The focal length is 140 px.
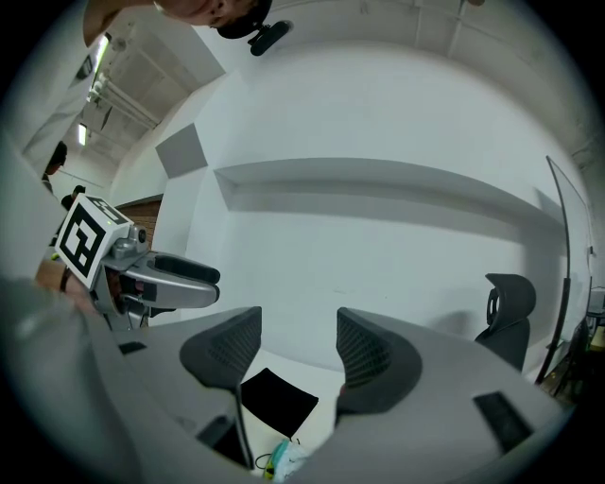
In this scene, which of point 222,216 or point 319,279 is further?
point 222,216

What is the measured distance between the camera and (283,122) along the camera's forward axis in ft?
1.628

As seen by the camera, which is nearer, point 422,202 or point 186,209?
point 422,202

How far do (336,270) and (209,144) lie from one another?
2.514 feet

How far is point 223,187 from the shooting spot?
63.0 centimetres

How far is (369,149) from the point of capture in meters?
0.391

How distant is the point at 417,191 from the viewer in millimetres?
475

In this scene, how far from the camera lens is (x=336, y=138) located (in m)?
0.424

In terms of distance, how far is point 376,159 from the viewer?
1.254 ft

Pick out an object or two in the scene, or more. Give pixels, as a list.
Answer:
- pouch [276,400]

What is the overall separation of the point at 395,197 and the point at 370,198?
0.351 feet

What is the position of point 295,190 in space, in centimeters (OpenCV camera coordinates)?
(-2.7, -21.4, 60.5)

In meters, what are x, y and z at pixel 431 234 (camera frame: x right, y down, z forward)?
(0.505, -0.017, 0.443)

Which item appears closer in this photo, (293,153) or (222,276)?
(293,153)

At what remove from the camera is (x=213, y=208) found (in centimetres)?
59.1

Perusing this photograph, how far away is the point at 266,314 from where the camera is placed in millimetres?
545

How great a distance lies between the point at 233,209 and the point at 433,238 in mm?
907

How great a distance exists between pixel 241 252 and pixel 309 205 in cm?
37.1
